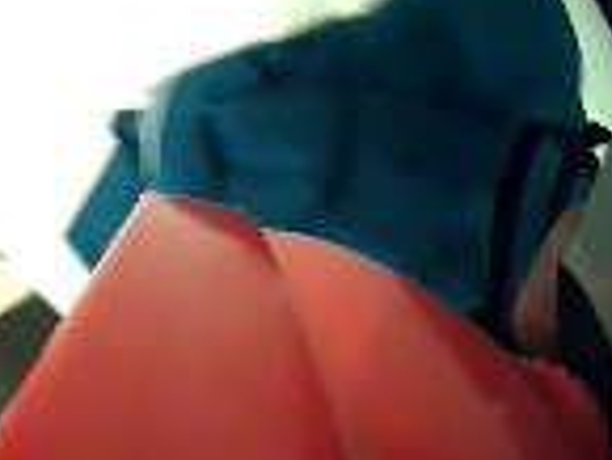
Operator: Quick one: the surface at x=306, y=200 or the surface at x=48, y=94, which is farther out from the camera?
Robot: the surface at x=48, y=94
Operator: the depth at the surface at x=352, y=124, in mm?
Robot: roughly 152mm
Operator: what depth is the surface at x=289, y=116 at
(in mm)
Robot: roughly 154mm
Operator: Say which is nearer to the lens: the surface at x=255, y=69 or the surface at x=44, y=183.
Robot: the surface at x=255, y=69
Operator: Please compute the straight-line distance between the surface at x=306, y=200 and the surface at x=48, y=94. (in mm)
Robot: roughly 234mm
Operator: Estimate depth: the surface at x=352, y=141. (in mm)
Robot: roughly 152mm
